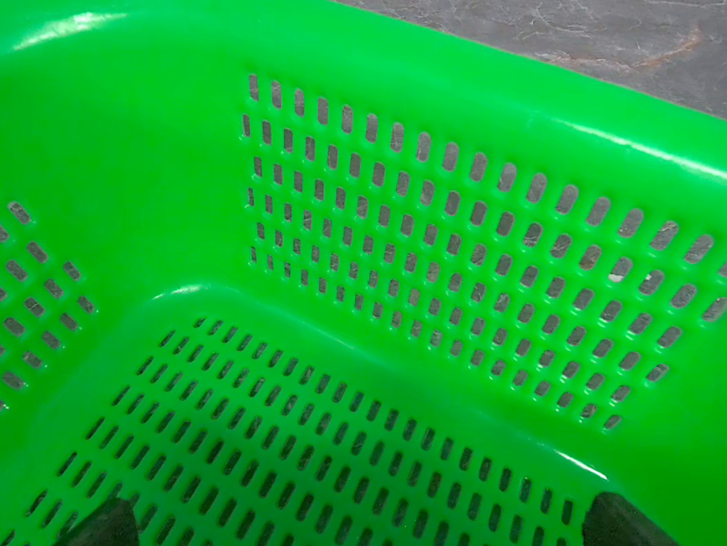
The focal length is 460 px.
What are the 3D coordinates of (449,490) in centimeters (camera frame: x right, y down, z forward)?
(2.7, 6.3, 14.3)

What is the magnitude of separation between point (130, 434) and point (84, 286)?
0.05 metres

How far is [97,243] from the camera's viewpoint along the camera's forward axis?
15.6 centimetres

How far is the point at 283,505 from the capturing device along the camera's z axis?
14.1 centimetres

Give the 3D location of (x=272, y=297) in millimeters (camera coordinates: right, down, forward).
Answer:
(-35, 8, 175)

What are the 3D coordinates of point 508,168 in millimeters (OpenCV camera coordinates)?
(54, -37, 172)

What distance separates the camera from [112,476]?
14.1 centimetres

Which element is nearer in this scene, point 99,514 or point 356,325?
point 99,514

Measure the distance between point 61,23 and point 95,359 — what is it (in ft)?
0.33

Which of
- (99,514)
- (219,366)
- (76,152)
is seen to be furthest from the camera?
(219,366)

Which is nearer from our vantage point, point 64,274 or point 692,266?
point 692,266

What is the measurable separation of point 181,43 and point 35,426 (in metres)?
0.12

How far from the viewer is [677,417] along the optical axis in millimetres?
129

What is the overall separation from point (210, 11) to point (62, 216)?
0.249 ft

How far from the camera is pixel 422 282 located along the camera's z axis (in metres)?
0.14

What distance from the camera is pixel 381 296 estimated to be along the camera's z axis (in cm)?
15.5

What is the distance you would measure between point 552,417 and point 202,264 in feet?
0.44

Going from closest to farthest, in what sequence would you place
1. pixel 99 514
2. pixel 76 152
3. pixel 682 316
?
pixel 99 514 < pixel 682 316 < pixel 76 152

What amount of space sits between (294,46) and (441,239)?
6.2 cm

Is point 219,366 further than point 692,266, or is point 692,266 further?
point 219,366

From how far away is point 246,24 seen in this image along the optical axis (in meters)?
0.12

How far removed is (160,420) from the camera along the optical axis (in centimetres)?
15.1

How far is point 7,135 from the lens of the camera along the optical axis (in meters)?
0.12
